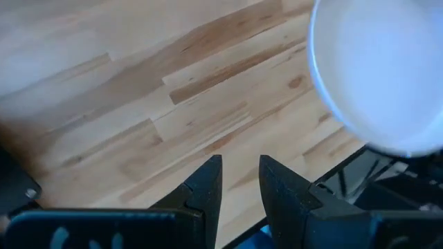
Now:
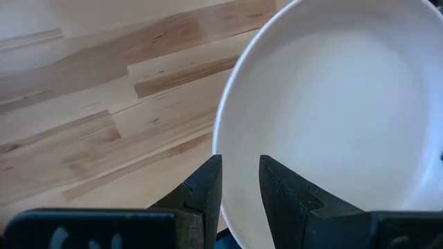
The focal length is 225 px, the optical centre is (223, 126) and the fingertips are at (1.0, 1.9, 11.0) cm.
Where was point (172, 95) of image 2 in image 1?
[202, 98]
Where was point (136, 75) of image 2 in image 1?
[170, 85]
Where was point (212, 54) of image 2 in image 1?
[232, 57]
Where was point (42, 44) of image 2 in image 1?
[94, 69]
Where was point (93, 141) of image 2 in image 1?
[140, 147]
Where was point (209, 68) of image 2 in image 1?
[232, 69]
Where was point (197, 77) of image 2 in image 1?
[222, 79]
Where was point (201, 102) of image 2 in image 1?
[228, 101]
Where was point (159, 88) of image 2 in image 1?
[191, 94]
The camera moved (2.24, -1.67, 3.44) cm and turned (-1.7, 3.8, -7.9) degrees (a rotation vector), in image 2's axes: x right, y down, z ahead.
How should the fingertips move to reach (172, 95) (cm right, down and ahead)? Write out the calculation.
Match in image 1: (202, 98)
Lens distortion: small
With the camera's turn undone = (202, 98) rotated by (1.7, -3.8, 7.9) degrees = (191, 87)
Parallax in x = 191 - 172 = 19 px
Pixels from centre = 191 - 223 = -32 px
Depth = (focal length · move right - pixels from centre · move ahead) / parallax = (225 · 2.24 - (-32) · 3.44) / 19 = (504 - (-110.08)) / 19 = 614.08 / 19 = 32.3 cm
Right of the camera = (x - centre x) · depth / focal length = (172 - 223) · 32.3 / 225 = -7.3 cm
Down from the camera = (y - centre y) · depth / focal length = (95 - 126) · 32.3 / 225 = -4.5 cm
Offset = (right, down, depth) - fingertips = (-7.3, -4.5, 32.3) - (1.0, 1.9, 11.0) = (-8.3, -6.4, 21.3) cm
Would closing now pinch that exact spot? no
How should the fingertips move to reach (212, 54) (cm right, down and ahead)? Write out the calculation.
Match in image 1: (232, 57)
Lens distortion: small
With the camera's turn undone = (232, 57) rotated by (1.7, -3.8, 7.9) degrees = (227, 51)
Parallax in x = 227 - 212 = 15 px
Pixels from centre = 227 - 223 = 4 px
Depth = (focal length · move right - pixels from centre · move ahead) / parallax = (225 · 2.24 - 4 · 3.44) / 15 = (504 - 13.76) / 15 = 490.24 / 15 = 32.7 cm
Right of the camera = (x - centre x) · depth / focal length = (212 - 223) · 32.7 / 225 = -1.6 cm
Down from the camera = (y - centre y) · depth / focal length = (54 - 126) · 32.7 / 225 = -10.5 cm
Offset = (right, down, depth) - fingertips = (-1.6, -10.5, 32.7) - (1.0, 1.9, 11.0) = (-2.6, -12.4, 21.7) cm
Would closing now pinch that exact spot? no
